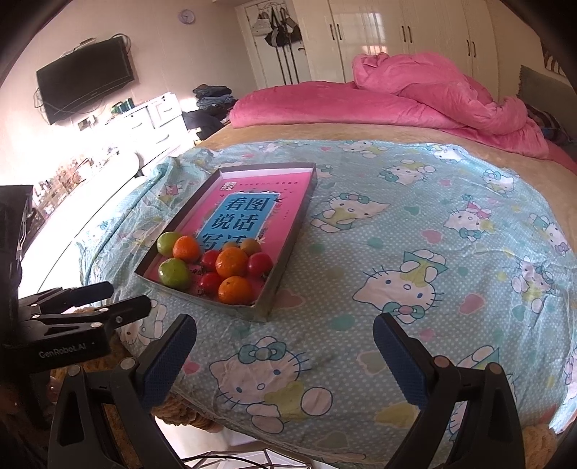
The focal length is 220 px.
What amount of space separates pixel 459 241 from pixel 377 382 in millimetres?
231

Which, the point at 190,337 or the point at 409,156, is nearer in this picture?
the point at 190,337

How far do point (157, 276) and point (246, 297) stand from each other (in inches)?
6.97

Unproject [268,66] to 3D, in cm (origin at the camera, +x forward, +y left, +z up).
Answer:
(242.5, 26.2, 277.3)

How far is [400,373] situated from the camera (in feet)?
0.243

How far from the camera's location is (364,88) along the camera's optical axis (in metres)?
0.711

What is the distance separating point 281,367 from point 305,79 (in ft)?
11.404

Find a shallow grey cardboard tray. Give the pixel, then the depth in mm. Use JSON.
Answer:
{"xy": [285, 260], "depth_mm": 278}

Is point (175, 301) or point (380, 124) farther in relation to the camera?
point (380, 124)

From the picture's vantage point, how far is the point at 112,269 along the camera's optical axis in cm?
34.5

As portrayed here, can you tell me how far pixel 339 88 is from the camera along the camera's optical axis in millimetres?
714

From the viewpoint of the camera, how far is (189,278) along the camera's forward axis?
271 mm

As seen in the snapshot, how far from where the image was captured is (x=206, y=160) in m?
0.584

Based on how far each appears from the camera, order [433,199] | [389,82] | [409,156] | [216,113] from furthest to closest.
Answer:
[216,113], [389,82], [409,156], [433,199]

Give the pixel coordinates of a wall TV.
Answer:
[85,79]

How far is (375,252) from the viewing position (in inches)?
10.82

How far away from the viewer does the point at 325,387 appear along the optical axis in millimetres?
176

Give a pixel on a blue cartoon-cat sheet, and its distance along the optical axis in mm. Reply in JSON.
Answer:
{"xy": [415, 253], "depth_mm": 260}

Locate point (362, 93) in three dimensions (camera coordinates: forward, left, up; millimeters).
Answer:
(652, -294, 611)

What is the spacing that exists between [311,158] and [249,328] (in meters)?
0.408
